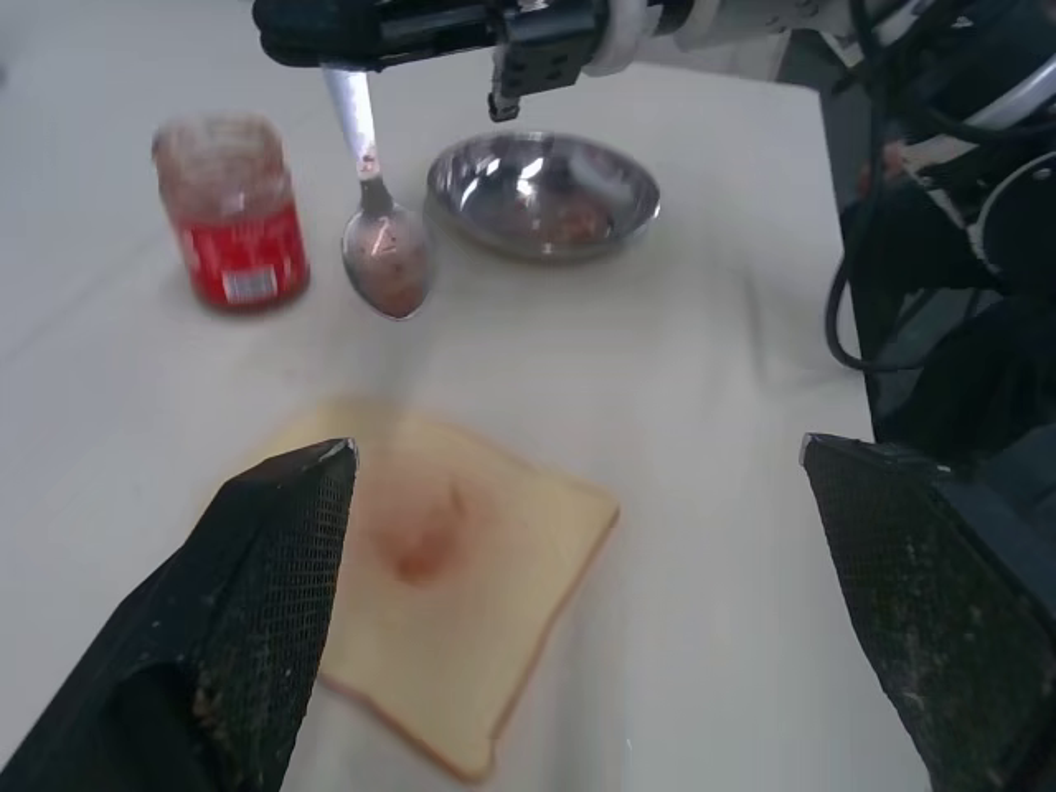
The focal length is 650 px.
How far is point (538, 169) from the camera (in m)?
0.421
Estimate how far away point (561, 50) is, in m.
0.219
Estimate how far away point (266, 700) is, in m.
0.067
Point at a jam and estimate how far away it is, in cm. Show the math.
Location: (233, 216)
Opposite edges: (211, 116), (250, 310)
Span in pixels = sqrt((250 - 211)**2 + (310 - 116)**2) = 198 px
Real span ~ 8.9 cm
Distance = focal length * real span / span in pixels = 650 * 8.9 / 198 = 29.2 cm
